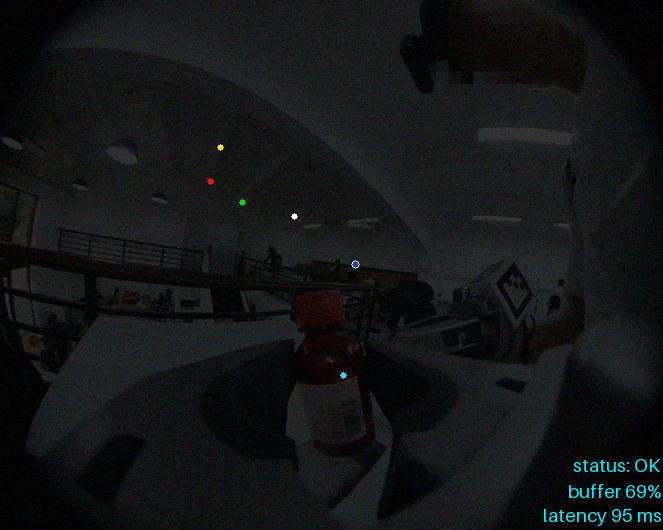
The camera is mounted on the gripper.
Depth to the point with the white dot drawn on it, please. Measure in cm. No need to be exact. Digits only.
628

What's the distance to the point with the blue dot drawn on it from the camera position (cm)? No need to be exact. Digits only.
598

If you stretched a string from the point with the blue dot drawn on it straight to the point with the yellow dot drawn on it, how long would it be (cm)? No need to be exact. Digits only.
563

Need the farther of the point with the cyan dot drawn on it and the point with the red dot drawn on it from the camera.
point with the red dot drawn on it

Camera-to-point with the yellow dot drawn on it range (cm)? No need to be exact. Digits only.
286

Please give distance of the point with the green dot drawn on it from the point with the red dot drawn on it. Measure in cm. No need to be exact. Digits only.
146

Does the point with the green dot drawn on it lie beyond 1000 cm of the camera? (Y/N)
N

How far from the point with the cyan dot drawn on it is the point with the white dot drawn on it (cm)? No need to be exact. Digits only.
672

